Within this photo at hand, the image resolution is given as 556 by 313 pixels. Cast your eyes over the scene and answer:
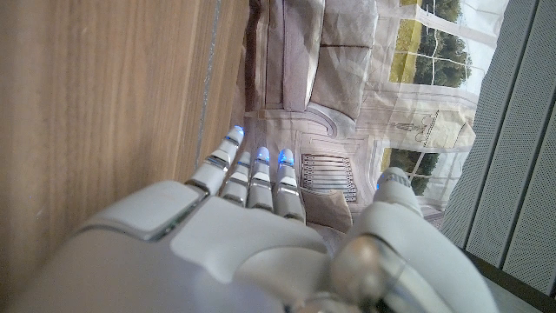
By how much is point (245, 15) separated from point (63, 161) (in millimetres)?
548

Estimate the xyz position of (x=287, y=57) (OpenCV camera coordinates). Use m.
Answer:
(0.017, -0.277, 0.553)

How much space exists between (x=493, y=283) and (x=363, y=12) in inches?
57.44

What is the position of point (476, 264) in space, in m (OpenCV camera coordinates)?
(1.168, 0.560, 1.165)

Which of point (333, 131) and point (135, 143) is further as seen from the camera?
point (333, 131)

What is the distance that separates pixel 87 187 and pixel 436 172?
0.84 meters

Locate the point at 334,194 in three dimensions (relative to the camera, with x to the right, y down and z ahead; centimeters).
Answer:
(16.2, 8.6, 58.8)

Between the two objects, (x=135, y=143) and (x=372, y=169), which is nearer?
(x=135, y=143)

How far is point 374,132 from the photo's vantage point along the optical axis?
627 millimetres

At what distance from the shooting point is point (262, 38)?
1.807 ft

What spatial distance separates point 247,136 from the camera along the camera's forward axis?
585mm

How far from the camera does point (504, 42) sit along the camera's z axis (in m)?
1.17

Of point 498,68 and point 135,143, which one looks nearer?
point 135,143

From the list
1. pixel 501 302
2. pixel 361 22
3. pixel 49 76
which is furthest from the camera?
pixel 501 302

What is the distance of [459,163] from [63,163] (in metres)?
0.91

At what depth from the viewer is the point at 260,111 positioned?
56.3cm

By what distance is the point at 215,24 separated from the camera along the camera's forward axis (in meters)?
0.33

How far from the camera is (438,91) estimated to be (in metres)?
0.56

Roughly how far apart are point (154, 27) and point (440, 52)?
28.02 inches

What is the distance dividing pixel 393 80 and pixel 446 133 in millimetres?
238

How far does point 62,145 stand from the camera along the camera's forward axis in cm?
11.7

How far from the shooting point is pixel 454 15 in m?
0.58

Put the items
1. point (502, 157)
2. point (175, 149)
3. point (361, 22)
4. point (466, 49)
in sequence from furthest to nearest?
point (502, 157)
point (466, 49)
point (361, 22)
point (175, 149)
